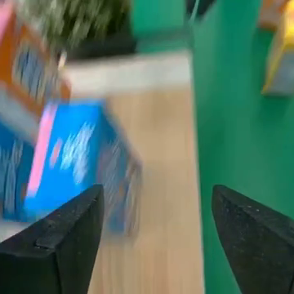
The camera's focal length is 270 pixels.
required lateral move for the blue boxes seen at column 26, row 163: left
